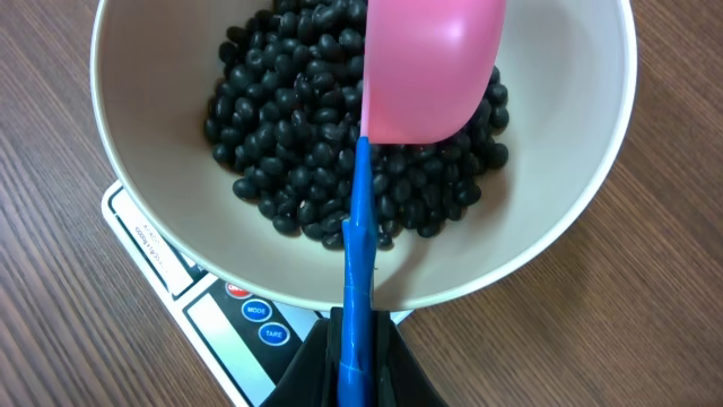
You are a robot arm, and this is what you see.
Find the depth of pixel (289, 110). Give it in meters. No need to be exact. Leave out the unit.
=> 0.15
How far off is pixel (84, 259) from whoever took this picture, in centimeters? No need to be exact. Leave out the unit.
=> 21
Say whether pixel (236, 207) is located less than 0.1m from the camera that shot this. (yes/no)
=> no
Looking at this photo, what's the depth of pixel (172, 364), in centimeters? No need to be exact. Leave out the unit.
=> 20
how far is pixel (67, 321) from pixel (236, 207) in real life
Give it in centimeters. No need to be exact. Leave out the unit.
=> 14
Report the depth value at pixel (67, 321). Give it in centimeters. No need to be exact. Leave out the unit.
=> 20
